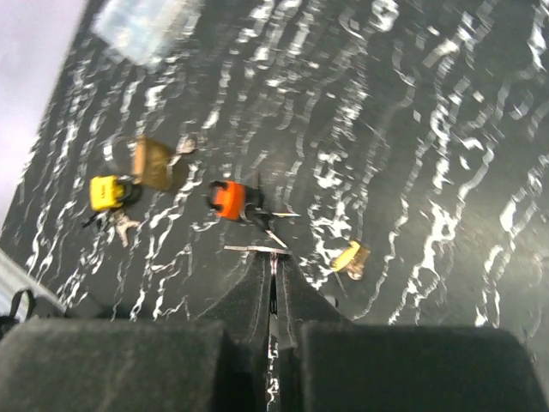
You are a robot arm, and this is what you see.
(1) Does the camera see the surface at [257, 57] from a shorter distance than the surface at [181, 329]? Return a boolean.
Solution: false
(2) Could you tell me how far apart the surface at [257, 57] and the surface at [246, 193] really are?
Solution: The distance is about 0.186 meters.
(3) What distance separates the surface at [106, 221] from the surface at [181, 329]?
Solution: Roughly 0.590 meters in a straight line.
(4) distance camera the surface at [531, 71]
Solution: I'd estimate 0.348 meters.
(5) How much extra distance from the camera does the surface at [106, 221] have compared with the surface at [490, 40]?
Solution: Roughly 0.201 meters farther from the camera.
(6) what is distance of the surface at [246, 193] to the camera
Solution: Approximately 0.455 meters.
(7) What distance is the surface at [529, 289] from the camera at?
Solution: Estimated at 0.320 meters.
